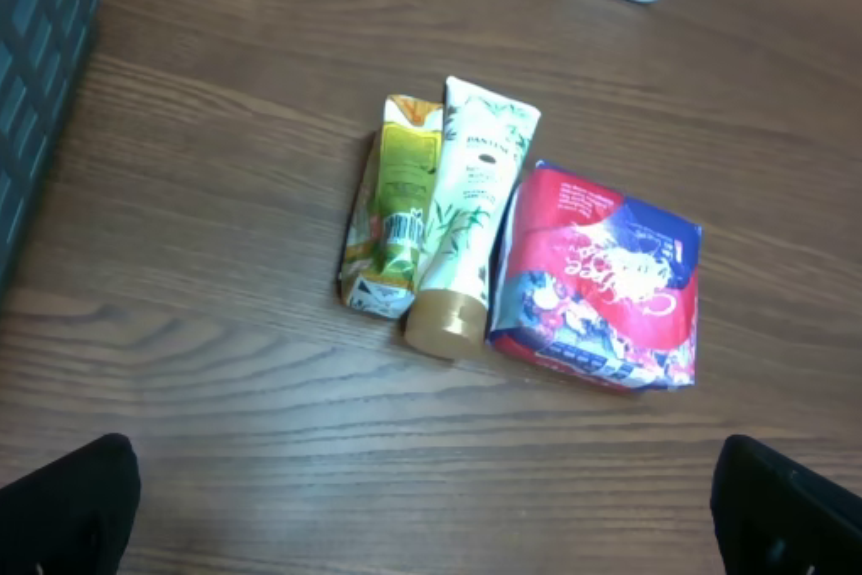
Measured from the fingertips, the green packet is 8.8 in away.
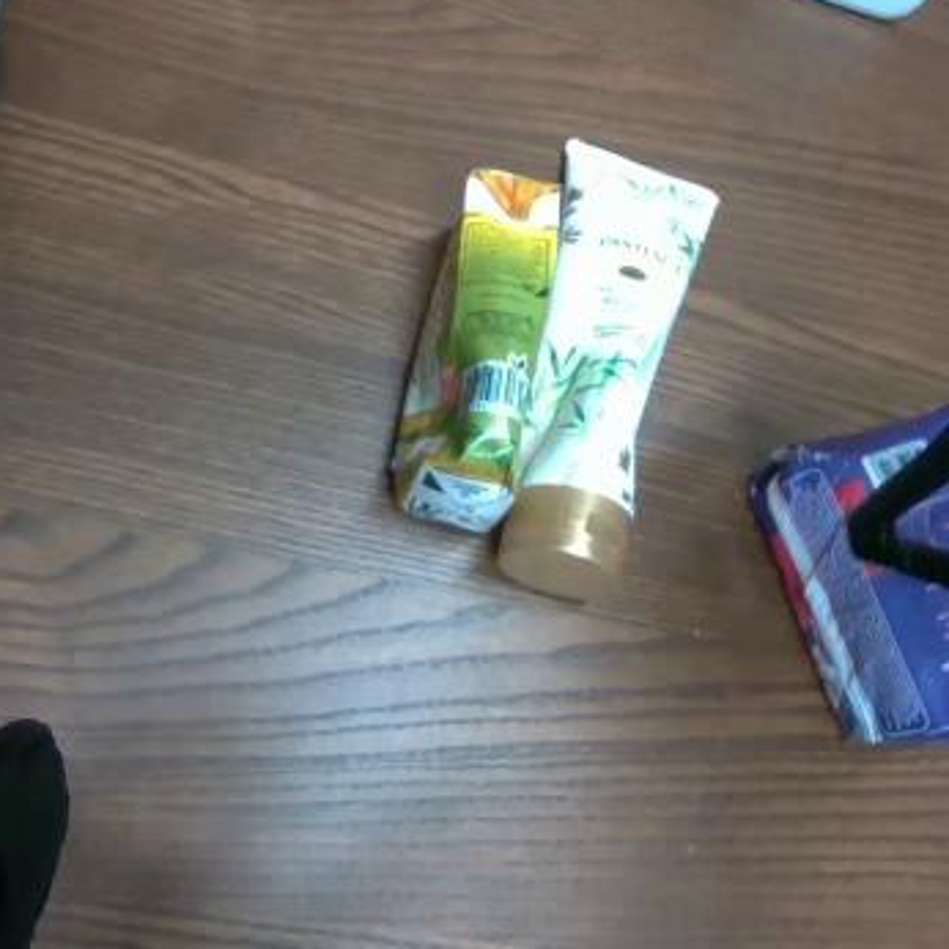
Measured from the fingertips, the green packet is 8.8 in away.
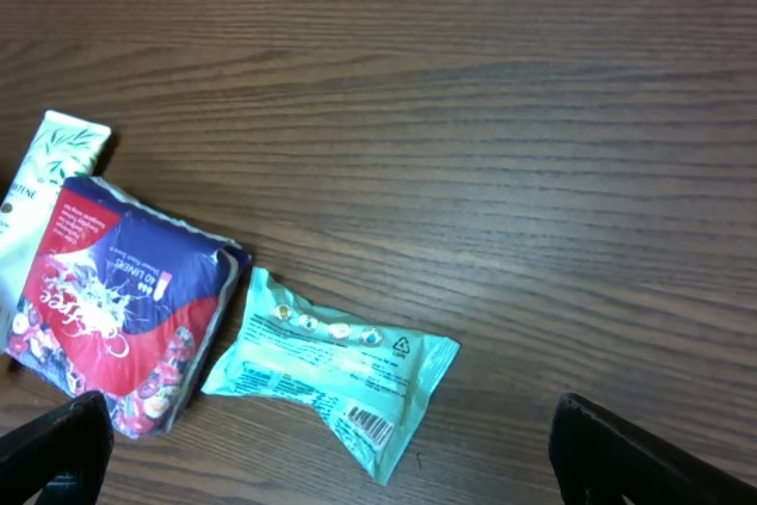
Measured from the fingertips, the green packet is 6.4 in away.
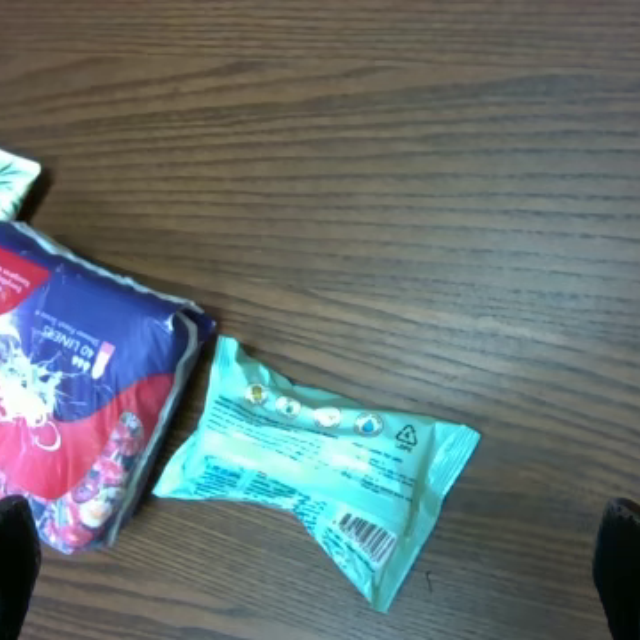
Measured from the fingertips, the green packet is 6.4 in away.
